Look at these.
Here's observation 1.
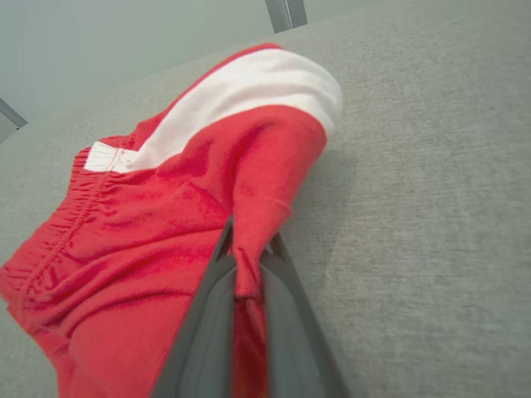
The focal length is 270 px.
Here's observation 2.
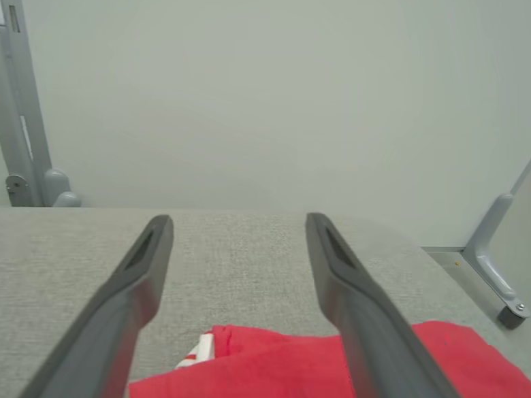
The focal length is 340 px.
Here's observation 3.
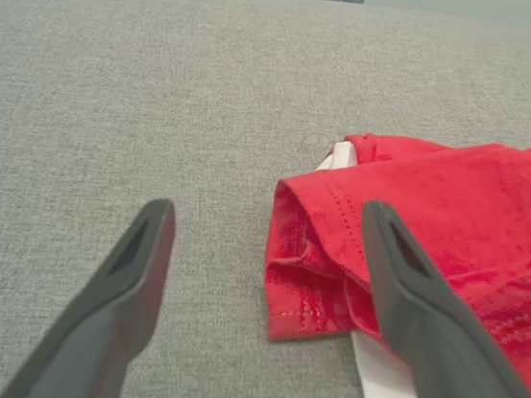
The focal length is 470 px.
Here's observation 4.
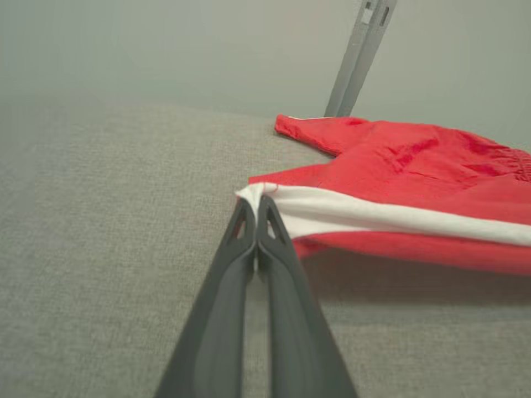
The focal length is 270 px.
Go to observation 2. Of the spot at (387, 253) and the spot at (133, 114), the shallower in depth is the spot at (387, 253).
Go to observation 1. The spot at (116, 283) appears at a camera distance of 14 cm.
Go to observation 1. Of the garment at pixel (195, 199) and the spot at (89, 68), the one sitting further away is the spot at (89, 68).
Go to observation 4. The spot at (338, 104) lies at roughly 65 cm from the camera.
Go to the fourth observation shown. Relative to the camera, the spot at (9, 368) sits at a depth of 10 cm.
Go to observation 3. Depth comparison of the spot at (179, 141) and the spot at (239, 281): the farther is the spot at (179, 141).
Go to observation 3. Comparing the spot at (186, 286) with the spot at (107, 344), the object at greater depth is the spot at (186, 286).
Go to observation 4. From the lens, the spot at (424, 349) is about 15 cm away.
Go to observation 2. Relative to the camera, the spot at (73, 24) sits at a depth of 42 cm.
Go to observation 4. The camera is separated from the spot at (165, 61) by 54 cm.
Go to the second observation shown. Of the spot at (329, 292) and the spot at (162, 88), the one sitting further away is the spot at (162, 88).
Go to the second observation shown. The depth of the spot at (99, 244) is 26 cm.
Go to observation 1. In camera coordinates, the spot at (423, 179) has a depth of 13 cm.
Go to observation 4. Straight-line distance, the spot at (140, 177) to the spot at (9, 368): 13 cm.
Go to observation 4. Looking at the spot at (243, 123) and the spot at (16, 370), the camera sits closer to the spot at (16, 370).
